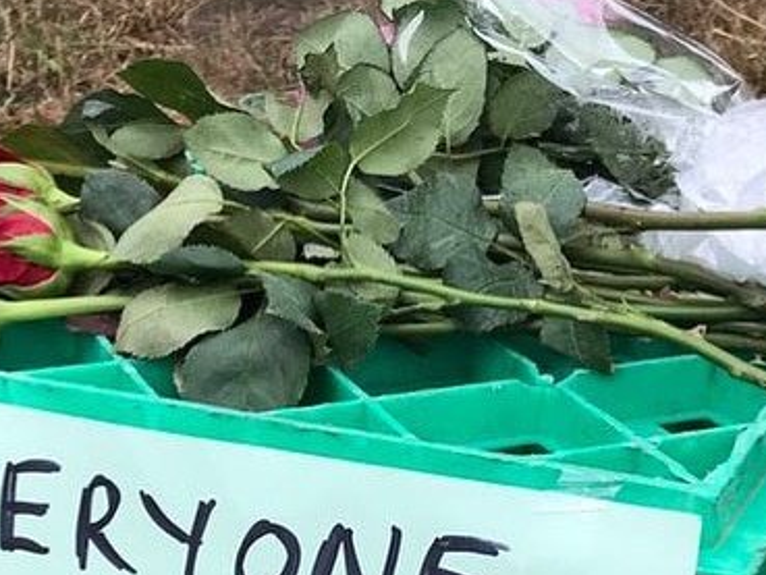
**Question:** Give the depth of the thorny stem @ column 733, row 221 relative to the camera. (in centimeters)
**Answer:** It's roughly 91.7 cm from the lens.

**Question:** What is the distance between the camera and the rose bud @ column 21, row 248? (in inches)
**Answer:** 36.3 in.

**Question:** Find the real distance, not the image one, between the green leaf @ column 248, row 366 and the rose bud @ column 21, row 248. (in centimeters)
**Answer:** My estimate is 8.9 cm.

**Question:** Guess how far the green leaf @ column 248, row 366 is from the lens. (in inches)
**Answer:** That's 35.7 in.

